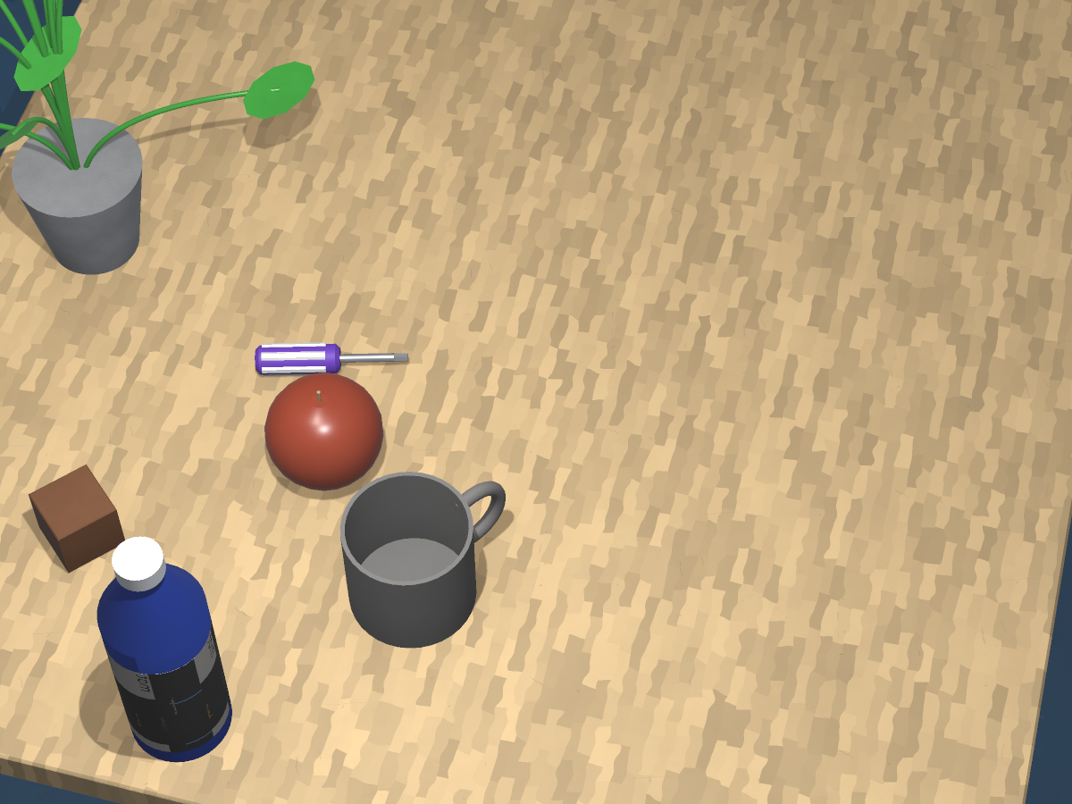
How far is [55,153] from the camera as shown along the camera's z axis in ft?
5.546

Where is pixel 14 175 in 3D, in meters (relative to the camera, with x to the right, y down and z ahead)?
(-0.377, -0.164, 1.706)

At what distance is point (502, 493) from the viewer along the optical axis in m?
1.584

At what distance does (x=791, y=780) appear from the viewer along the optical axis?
152.4 cm

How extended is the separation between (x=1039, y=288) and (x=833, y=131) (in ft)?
0.687

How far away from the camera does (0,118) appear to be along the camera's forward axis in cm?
269.3

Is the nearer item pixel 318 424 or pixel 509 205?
pixel 318 424

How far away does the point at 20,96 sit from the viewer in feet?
8.899

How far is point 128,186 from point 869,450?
0.564m

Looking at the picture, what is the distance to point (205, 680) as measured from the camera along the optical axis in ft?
4.824

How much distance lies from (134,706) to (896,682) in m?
0.498

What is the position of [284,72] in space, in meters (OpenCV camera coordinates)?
(-0.179, -0.234, 1.675)

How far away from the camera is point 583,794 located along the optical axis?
1.519 metres

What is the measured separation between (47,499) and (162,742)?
0.197 m

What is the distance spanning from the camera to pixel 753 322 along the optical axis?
5.687ft

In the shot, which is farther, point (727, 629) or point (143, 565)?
point (727, 629)

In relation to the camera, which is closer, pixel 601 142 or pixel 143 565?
pixel 143 565
